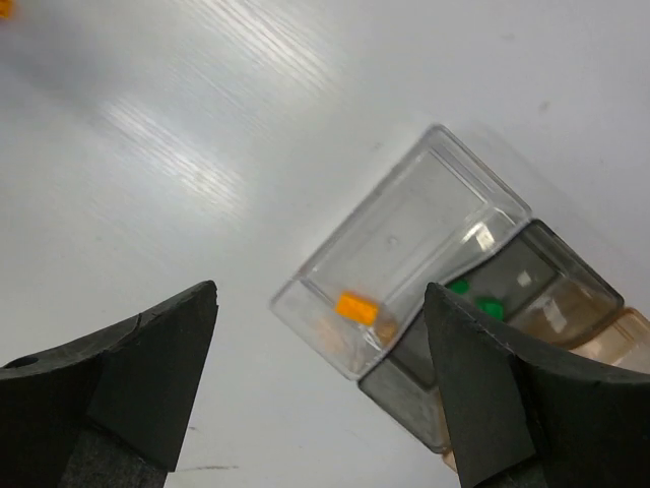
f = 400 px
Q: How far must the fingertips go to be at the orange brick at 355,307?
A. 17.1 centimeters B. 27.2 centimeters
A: A
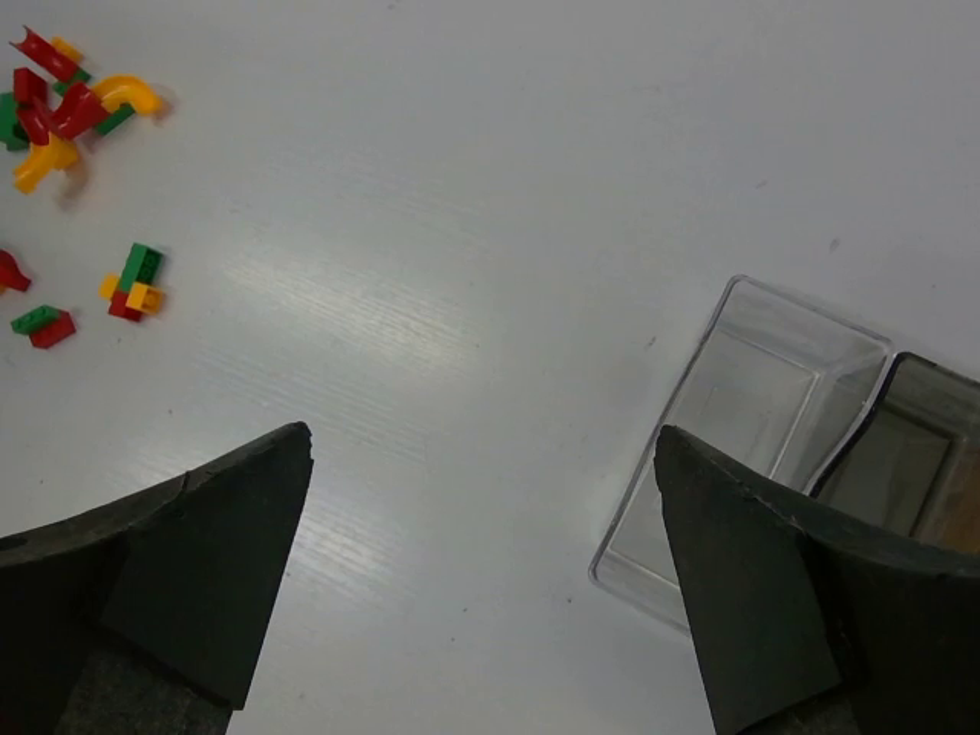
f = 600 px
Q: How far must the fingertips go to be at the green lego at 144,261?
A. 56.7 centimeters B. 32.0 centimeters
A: B
